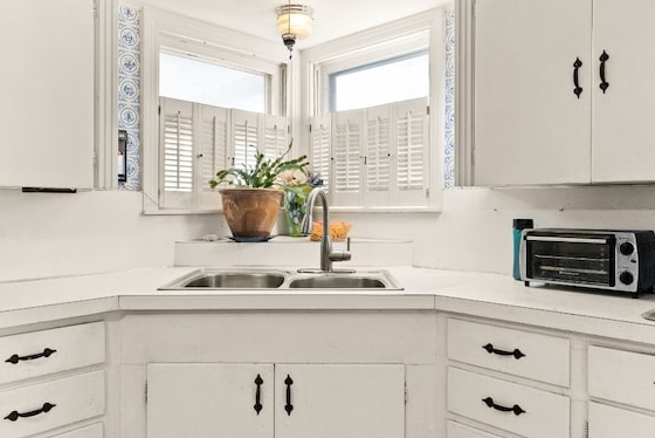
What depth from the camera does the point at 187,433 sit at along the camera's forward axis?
1.73m

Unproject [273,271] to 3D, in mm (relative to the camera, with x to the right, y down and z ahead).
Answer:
(-242, 231, 2311)

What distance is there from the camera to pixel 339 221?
8.91 ft

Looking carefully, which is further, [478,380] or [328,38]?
[328,38]

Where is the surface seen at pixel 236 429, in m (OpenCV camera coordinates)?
(-0.30, 0.69, 1.73)

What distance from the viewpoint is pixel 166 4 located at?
94.3 inches

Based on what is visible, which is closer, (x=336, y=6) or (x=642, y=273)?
(x=642, y=273)

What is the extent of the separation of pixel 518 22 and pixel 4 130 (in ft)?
5.85

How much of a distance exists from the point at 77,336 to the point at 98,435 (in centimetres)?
33

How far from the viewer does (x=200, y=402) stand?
1.73 metres

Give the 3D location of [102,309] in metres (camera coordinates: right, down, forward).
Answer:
(-0.72, 0.29, 1.66)

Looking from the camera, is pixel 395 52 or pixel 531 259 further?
pixel 395 52

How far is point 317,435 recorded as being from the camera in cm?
173

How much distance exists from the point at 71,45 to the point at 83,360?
1095 millimetres

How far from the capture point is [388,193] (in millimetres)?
2605

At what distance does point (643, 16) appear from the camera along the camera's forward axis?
1529 mm

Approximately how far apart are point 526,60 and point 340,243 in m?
1.16

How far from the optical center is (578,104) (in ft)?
5.48

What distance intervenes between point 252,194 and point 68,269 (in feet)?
2.74

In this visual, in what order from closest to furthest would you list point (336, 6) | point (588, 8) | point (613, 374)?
point (613, 374) < point (588, 8) < point (336, 6)

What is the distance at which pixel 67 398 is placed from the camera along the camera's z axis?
160cm

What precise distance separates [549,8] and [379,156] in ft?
3.62

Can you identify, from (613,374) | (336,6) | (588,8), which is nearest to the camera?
(613,374)
